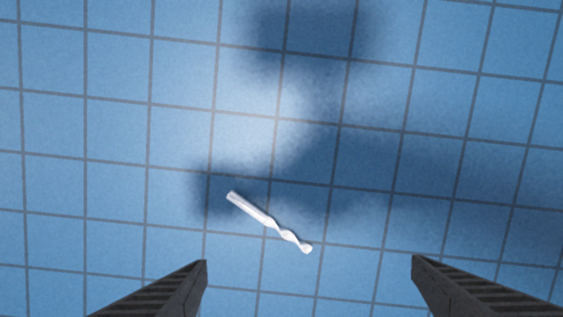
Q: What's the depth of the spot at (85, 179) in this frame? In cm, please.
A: It's roughly 22 centimetres from the lens.
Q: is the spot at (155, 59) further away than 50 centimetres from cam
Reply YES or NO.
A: NO.
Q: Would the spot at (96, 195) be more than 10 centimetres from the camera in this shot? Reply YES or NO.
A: YES.
